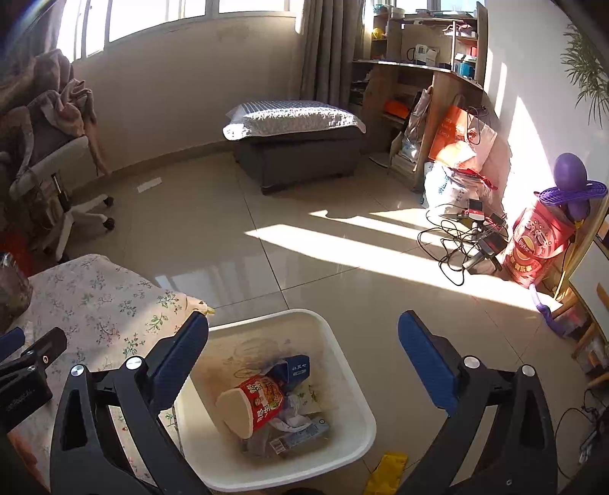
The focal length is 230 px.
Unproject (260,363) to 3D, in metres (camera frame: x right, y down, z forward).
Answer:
(-0.078, 0.204, 0.382)

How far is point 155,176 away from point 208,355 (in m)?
1.474

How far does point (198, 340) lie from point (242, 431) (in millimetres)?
325

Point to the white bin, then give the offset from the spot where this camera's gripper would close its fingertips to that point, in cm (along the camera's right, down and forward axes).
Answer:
(274, 404), offset (-5.1, 22.1, 19.8)

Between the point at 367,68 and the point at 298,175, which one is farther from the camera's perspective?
the point at 367,68

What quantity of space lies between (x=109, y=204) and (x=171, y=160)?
0.592 meters

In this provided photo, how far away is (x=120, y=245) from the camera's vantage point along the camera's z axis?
2.617ft

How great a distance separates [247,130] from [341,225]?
55.0 centimetres

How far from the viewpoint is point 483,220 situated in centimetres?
81.6

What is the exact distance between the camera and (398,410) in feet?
1.350

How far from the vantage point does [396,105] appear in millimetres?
1290

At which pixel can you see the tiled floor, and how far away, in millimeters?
(305, 244), 827 millimeters

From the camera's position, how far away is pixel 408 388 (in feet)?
1.480

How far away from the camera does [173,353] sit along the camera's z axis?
2.91 inches

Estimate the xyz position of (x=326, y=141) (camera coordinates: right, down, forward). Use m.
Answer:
(0.102, -0.514, 1.034)

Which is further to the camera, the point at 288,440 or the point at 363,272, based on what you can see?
the point at 363,272

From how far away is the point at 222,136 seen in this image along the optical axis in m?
1.519

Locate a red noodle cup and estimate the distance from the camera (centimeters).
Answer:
(253, 404), 29.1 centimeters

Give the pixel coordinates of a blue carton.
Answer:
(295,371)

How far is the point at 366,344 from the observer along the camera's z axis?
548 mm

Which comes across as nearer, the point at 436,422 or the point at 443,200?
the point at 436,422

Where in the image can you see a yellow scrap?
(386, 472)
